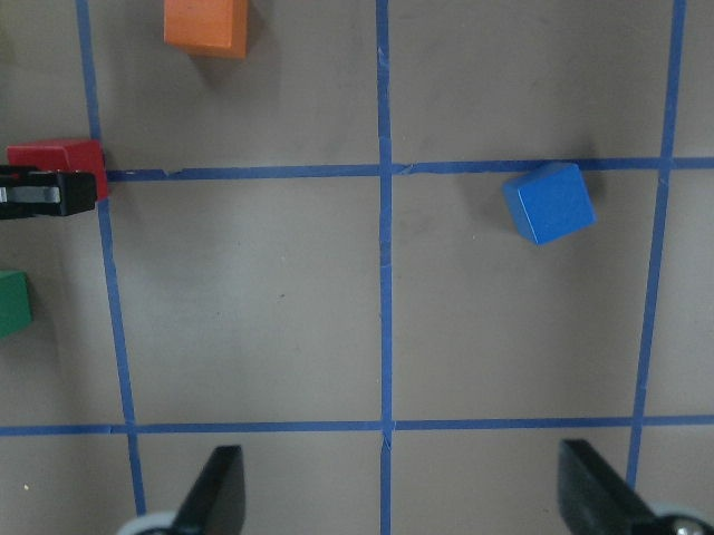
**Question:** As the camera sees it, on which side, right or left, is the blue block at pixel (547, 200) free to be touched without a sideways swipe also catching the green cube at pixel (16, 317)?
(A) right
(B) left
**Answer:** (A)

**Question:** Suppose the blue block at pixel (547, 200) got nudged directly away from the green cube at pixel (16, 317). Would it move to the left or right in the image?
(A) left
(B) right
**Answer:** (B)

